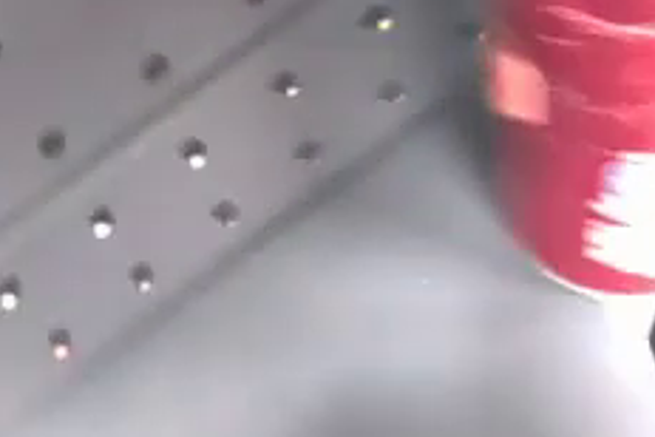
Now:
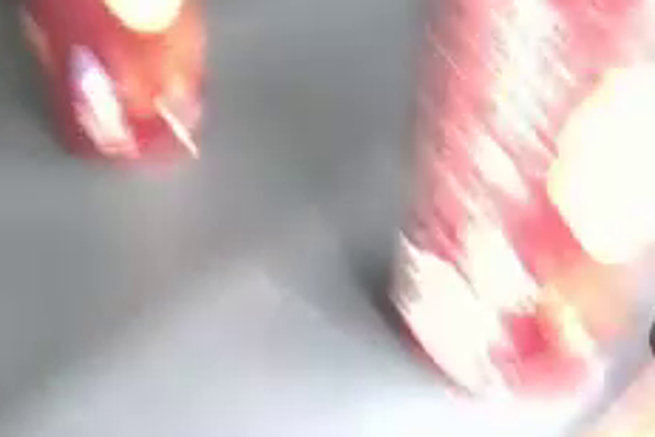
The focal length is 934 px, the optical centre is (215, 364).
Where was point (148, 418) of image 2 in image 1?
out of view
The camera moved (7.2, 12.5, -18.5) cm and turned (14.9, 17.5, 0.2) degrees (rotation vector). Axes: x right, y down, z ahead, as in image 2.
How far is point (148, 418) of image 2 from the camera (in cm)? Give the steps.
Same point in image 1: out of view, so can't triangulate
Estimated depth ≈ 30.7 cm
